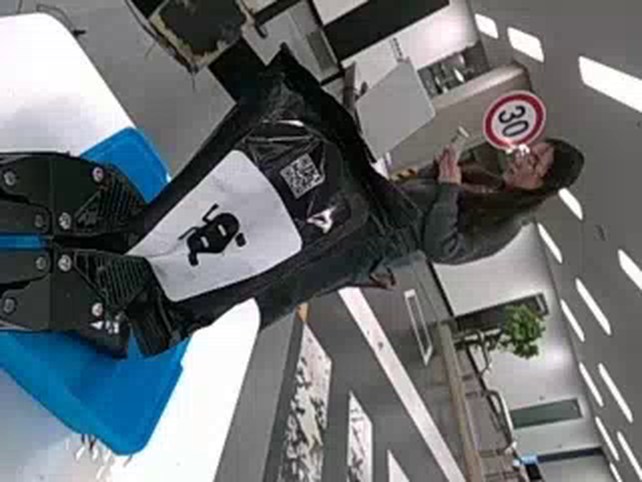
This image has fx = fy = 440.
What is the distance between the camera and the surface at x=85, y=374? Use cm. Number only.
43.2
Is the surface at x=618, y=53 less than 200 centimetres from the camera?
No.
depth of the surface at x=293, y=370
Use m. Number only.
2.586
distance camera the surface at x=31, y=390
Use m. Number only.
0.366
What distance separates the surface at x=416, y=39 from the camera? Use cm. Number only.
689.4
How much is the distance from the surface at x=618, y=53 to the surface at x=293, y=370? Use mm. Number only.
3534
